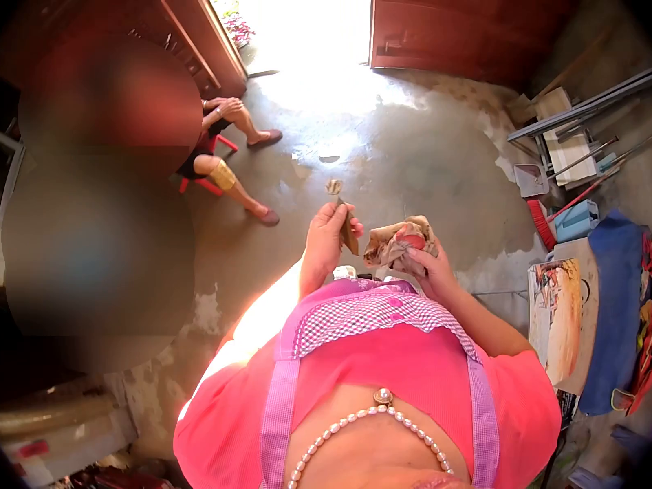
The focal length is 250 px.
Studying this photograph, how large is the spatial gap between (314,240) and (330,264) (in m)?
0.048

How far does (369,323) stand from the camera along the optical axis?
8.94 inches

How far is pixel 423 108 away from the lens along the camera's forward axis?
138.0 cm

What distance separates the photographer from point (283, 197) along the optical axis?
1380 millimetres

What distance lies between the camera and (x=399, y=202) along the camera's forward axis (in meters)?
1.335

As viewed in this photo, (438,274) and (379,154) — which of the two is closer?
(438,274)

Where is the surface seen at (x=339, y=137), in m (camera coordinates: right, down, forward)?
(0.082, -0.628, 1.381)

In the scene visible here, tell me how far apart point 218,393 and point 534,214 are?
177.7 cm

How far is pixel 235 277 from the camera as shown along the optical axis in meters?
1.324

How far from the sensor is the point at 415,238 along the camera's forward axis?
39.2cm

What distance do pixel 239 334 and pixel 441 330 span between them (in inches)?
11.62

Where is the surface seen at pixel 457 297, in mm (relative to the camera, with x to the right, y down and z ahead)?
(213, 86, 360)

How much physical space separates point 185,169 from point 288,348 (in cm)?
130.2

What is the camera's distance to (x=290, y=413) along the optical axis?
17.4cm

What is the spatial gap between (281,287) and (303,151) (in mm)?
1193

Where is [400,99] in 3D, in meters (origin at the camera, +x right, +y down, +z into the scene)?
(0.500, -0.953, 1.405)

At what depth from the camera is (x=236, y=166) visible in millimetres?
1541

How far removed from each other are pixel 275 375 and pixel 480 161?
1626 millimetres

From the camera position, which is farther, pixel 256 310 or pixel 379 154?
pixel 379 154

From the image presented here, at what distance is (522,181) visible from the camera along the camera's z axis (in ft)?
3.943
